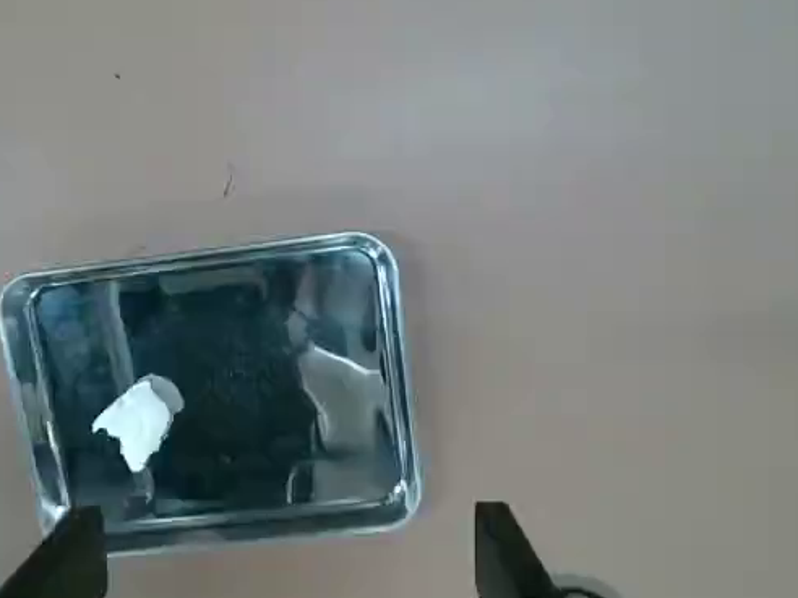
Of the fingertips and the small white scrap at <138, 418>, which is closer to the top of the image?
The small white scrap at <138, 418>.

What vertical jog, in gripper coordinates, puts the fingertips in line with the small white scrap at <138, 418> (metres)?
Down: 0.066 m.

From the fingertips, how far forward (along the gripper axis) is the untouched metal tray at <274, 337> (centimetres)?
Around 26.0 cm.

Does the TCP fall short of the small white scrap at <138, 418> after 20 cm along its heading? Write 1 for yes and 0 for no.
1

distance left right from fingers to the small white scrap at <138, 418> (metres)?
Left: 0.123 m.

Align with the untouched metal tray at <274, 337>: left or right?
Left.

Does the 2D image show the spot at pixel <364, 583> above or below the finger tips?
Below.

